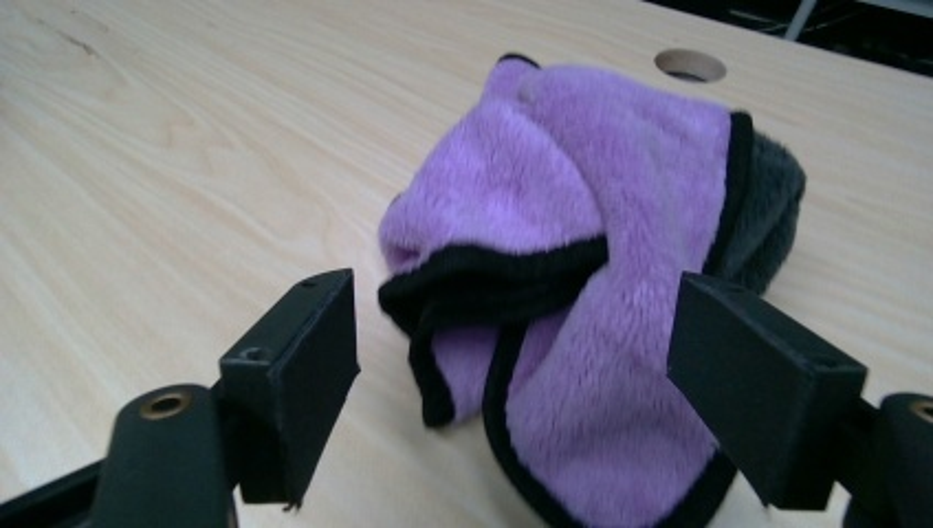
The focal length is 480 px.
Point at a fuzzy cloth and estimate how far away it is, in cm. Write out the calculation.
Position in the image: (601, 185)
Edge pixels: (521, 492), (624, 80)
Span in the image = √((624 − 521)² + (492 − 80)²) = 425 px
True span ≈ 14.4 cm
Depth = focal length × true span / span in the image = 480 × 14.4 / 425 = 16.3 cm
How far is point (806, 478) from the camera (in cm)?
6.8
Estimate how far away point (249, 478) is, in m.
0.070
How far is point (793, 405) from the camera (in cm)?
6.7
